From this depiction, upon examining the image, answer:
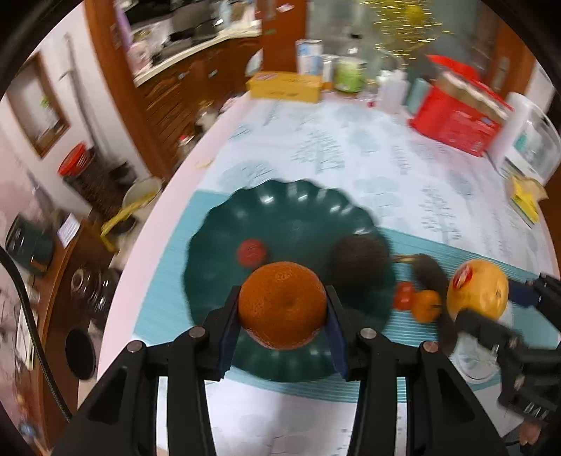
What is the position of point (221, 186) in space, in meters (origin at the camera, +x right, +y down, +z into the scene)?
(-0.088, -0.077, 0.312)

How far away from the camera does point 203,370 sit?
0.064m

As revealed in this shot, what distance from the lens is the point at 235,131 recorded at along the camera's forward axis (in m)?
0.388

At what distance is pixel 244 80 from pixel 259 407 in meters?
2.298

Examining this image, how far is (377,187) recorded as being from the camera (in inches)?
12.31

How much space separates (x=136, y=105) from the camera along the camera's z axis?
0.714m

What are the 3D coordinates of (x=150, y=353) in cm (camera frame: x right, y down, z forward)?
(-5.2, 4.7, 6.6)

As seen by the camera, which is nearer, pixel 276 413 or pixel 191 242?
pixel 276 413

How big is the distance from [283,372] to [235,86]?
230.7 cm

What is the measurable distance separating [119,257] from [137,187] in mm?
439

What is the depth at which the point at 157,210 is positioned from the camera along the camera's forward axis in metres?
0.294

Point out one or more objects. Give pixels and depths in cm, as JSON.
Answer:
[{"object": "small red fruit", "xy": [251, 252], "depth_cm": 22.6}, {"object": "dark avocado", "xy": [360, 260], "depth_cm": 19.2}, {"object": "dark green scalloped plate", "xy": [224, 224], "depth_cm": 25.8}]

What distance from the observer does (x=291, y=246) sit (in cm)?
25.6

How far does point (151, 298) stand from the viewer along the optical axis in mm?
228

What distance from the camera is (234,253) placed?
0.249 meters

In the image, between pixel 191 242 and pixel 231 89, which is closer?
pixel 191 242

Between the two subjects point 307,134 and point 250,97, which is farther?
point 250,97

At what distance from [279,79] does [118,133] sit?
0.954 m
